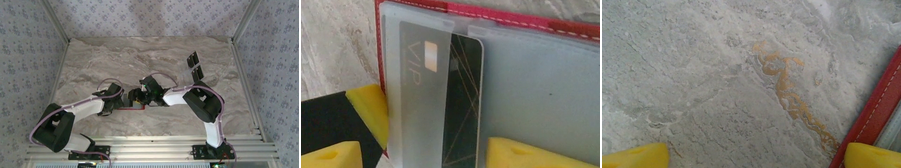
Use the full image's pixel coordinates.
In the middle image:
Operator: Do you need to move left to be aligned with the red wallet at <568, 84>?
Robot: Nope
